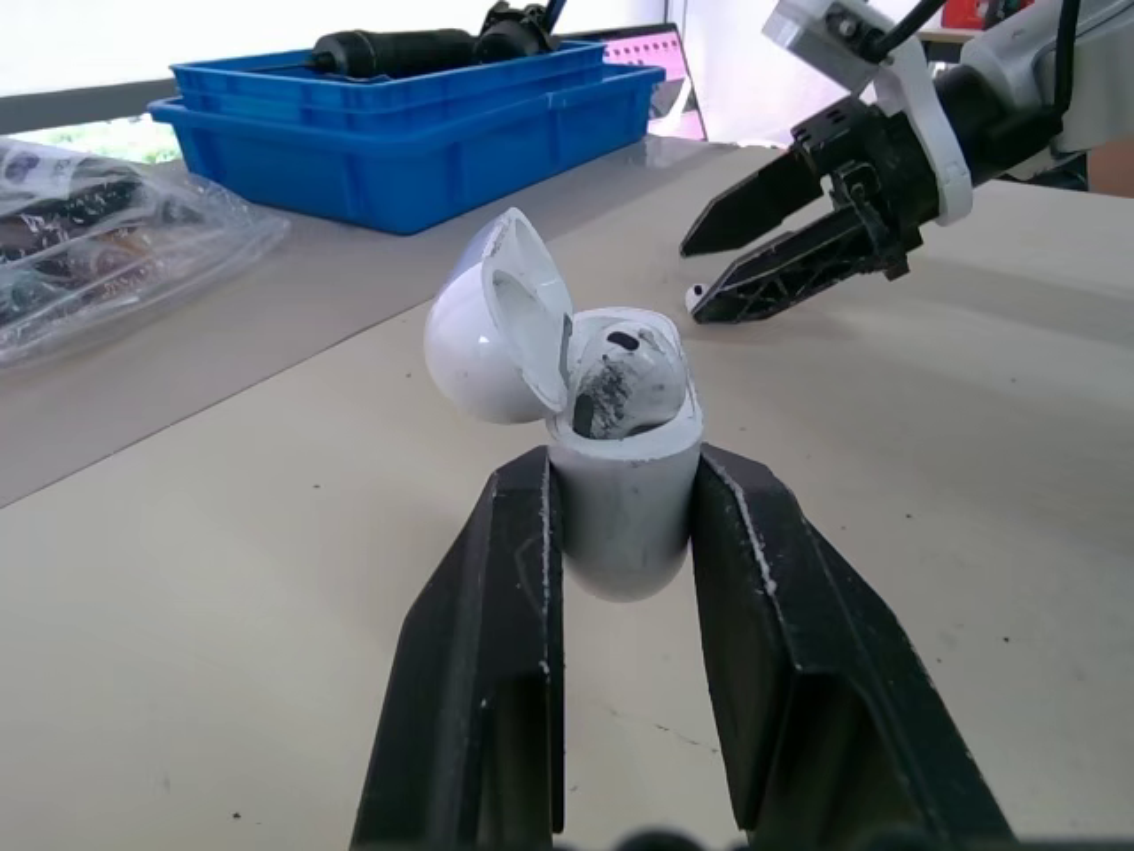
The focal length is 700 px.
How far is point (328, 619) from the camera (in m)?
0.173
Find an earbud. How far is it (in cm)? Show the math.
Location: (631, 380)
Endpoints: (573, 380), (688, 380)
Size in pixels = 688 - 573 = 115 px
Physical size ≈ 1.4 cm
Distance from the camera = focal length * physical size / size in pixels = 700 * 1.4 / 115 = 8.5 cm
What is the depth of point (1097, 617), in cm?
17.4
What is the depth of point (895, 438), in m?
0.239
